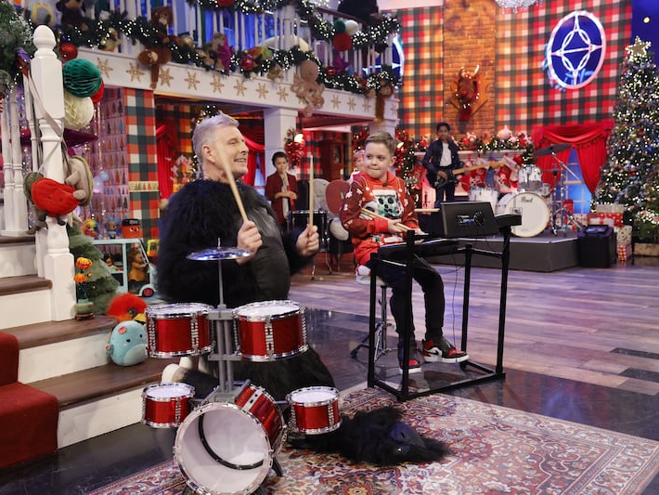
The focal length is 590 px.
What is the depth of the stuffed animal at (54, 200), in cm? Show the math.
Opposite edges: (31, 200), (78, 200)
Physical size: about 24.6 cm
Apparent size = 78 - 31 = 47 px
Distance = focal length * physical size / apparent size = 590 * 24.6 / 47 = 308.8 cm
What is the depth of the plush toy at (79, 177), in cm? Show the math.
Opposite edges: (79, 156), (79, 206)
Physical size: about 27.7 cm
Apparent size = 206 - 156 = 50 px
Distance = focal length * physical size / apparent size = 590 * 27.7 / 50 = 326.9 cm
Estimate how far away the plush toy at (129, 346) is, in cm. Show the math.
Opposite edges: (126, 320), (126, 366)
Physical size: about 23.7 cm
Apparent size = 366 - 320 = 46 px
Distance = focal length * physical size / apparent size = 590 * 23.7 / 46 = 304.0 cm
